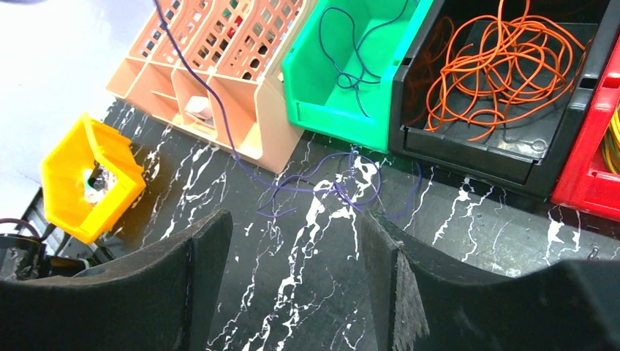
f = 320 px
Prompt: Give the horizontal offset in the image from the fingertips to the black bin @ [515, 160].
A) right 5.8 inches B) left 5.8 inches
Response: A) right 5.8 inches

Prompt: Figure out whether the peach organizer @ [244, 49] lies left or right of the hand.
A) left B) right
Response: A) left

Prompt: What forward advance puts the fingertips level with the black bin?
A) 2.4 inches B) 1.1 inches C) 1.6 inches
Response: A) 2.4 inches

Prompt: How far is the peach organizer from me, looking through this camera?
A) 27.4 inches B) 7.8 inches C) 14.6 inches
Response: C) 14.6 inches

